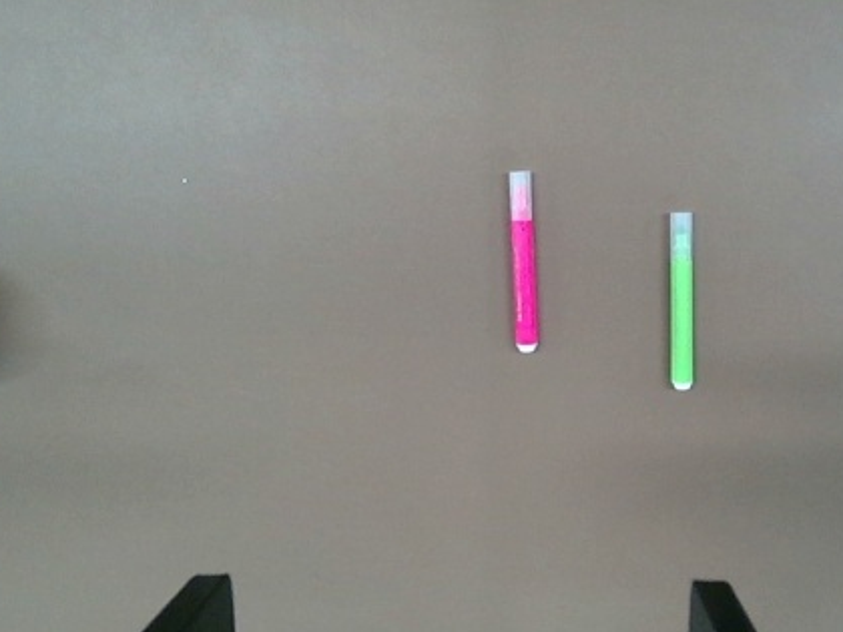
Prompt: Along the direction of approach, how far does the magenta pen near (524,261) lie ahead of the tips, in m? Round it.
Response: Roughly 0.42 m ahead of the tips.

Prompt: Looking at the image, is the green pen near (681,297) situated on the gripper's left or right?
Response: It's right for the green pen near (681,297).

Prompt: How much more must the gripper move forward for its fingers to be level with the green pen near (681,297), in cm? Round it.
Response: I'd say 41 cm.

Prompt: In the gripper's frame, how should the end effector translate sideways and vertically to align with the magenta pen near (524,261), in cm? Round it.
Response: The gripper should go 2 cm right and 5 cm up.

